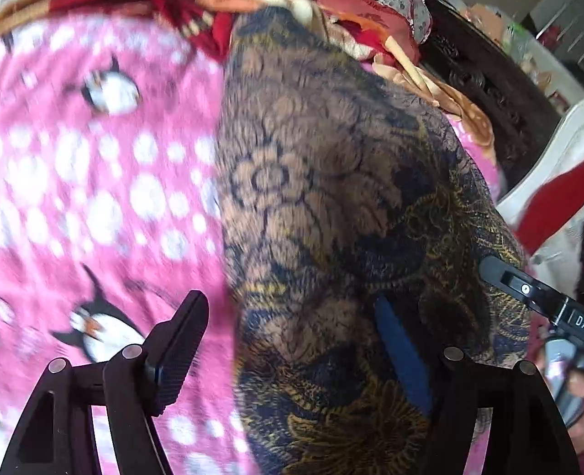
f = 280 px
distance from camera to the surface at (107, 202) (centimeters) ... 10.5
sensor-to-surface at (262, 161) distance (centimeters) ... 11.7
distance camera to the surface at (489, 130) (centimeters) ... 44.4
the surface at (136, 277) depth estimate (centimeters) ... 11.1
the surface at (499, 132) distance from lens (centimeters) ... 80.1
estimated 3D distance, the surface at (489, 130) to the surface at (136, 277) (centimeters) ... 62.5
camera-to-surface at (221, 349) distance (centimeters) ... 12.2
